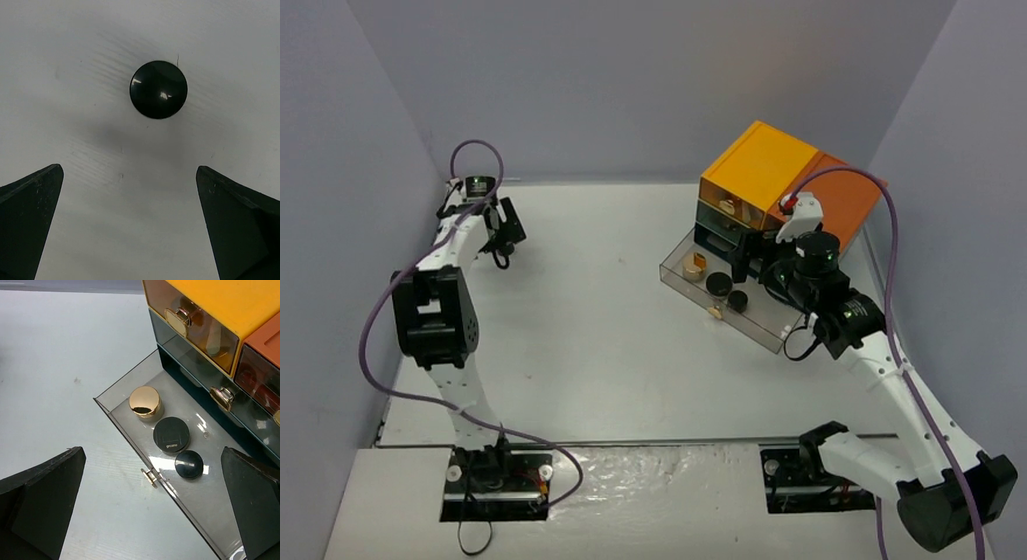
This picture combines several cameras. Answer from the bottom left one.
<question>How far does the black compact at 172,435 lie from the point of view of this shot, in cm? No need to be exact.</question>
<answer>39 cm</answer>
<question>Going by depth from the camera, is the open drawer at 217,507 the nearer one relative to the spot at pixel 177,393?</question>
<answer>yes</answer>
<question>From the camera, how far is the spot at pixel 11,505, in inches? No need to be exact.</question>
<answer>3 in</answer>
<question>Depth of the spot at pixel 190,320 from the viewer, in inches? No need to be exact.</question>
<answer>10 in</answer>
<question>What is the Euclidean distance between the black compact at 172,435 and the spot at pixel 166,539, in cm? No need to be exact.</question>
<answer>17 cm</answer>
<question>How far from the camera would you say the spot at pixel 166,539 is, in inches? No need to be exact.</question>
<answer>14 in</answer>
